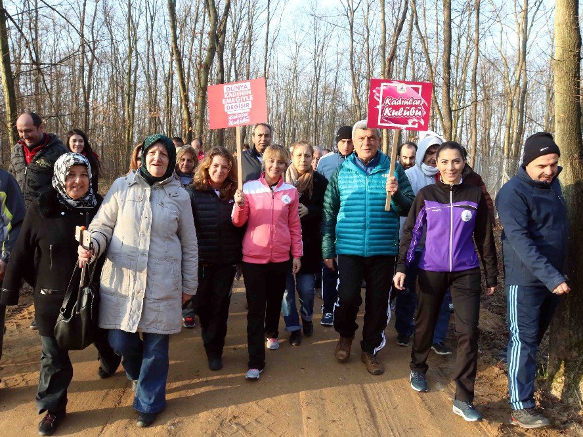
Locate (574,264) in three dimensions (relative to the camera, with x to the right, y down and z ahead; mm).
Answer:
(2516, 412, 3616)

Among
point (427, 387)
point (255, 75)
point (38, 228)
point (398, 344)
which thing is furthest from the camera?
point (255, 75)

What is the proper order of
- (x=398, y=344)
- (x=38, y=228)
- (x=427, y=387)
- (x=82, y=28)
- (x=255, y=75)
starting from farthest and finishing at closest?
(x=255, y=75) → (x=82, y=28) → (x=398, y=344) → (x=427, y=387) → (x=38, y=228)

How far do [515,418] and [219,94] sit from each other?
12.8 feet

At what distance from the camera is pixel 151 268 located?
3.13 m

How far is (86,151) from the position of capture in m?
5.38

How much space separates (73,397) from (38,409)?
0.36 meters

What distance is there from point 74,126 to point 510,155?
741 inches

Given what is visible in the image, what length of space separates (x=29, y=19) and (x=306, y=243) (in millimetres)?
7751

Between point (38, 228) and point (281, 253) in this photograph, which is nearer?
point (38, 228)

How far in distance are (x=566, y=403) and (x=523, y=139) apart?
73.6 feet

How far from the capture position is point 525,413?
3.16 m

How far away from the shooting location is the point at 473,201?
3.43m

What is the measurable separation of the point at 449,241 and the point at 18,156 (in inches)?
191

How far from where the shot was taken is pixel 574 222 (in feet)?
11.8

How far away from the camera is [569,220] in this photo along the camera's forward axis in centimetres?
362

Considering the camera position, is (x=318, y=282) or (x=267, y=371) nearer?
(x=267, y=371)

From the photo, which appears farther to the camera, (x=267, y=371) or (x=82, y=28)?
(x=82, y=28)

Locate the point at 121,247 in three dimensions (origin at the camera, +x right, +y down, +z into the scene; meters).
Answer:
(-1.26, 0.22, 3.07)

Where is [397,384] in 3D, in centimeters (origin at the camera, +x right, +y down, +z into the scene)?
(99, 155, 382)

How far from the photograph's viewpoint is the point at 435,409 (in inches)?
135

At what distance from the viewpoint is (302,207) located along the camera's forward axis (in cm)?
452

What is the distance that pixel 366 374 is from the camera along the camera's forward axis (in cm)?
400
